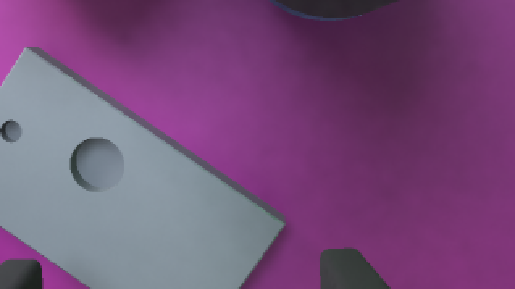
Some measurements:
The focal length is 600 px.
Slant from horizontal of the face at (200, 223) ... 0°
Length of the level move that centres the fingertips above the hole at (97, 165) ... 3 cm
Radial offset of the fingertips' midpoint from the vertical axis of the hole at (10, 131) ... 6 cm
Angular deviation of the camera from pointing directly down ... 9°
